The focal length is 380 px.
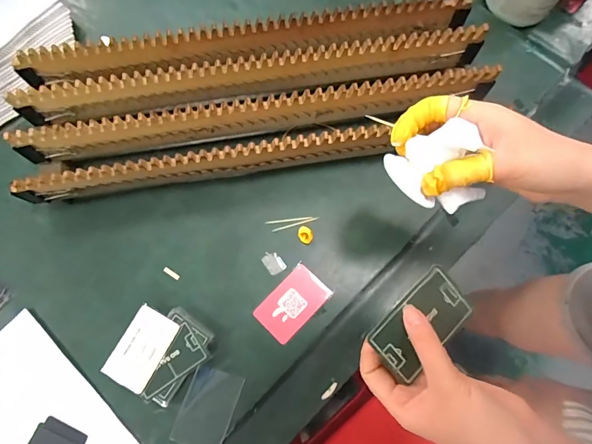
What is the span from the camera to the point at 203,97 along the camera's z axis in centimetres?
50.0

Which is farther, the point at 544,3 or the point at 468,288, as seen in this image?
the point at 468,288

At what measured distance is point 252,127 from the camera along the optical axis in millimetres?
485

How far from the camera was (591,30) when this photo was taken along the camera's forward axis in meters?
0.576

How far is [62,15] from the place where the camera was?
539 mm

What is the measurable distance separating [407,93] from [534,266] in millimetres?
1034

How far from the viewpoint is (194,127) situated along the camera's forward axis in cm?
46.6

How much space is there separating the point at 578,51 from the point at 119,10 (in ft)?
2.226

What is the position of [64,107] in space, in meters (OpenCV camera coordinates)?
(-0.287, -0.142, 0.476)

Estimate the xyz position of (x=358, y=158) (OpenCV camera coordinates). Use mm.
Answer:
(79, -81, 486)

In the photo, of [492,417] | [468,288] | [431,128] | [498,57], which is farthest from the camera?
[468,288]

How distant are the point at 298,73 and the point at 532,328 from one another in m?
0.582

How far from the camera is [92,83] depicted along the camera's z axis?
1.488 ft

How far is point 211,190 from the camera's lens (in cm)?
49.8

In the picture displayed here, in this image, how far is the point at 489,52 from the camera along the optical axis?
0.532 metres

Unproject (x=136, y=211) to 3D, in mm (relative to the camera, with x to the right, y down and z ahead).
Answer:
(-209, -14, 501)

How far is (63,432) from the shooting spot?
16.87 inches

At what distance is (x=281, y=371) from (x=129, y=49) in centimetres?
43.3

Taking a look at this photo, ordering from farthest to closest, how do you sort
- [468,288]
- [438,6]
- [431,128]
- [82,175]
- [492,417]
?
[468,288] > [438,6] > [82,175] > [431,128] > [492,417]

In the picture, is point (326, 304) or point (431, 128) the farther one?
point (326, 304)

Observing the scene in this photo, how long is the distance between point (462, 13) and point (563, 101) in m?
0.190

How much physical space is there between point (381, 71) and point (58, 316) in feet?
1.657
